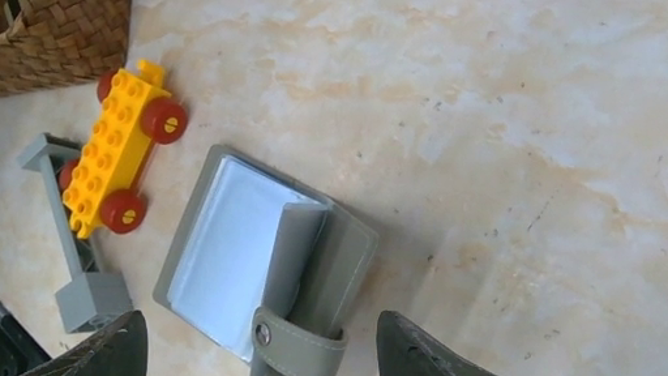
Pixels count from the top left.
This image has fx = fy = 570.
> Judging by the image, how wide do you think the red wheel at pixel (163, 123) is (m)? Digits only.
0.028
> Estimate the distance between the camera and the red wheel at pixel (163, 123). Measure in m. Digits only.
0.341
